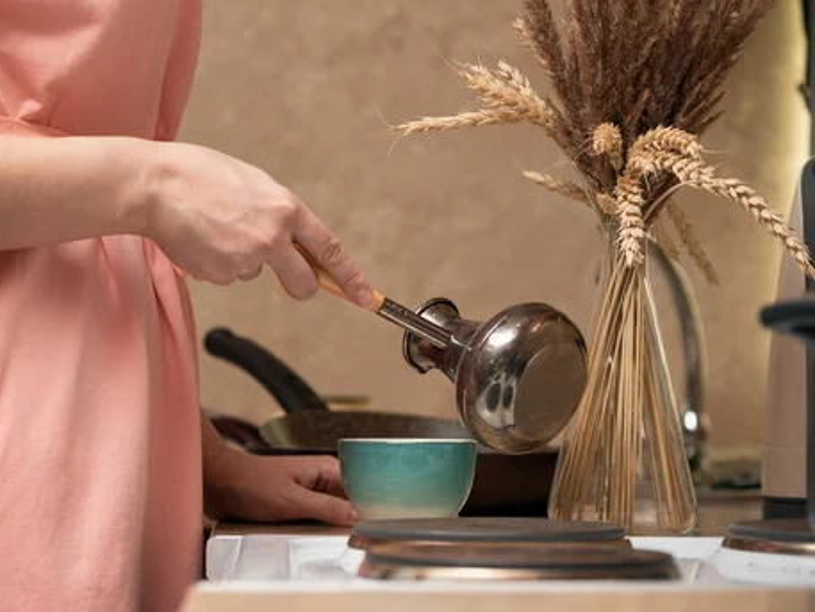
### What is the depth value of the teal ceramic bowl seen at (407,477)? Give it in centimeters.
approximately 157.7 cm

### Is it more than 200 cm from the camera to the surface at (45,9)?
no

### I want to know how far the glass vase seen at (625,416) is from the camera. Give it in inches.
approximately 63.4 in

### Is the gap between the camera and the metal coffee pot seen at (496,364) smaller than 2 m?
yes

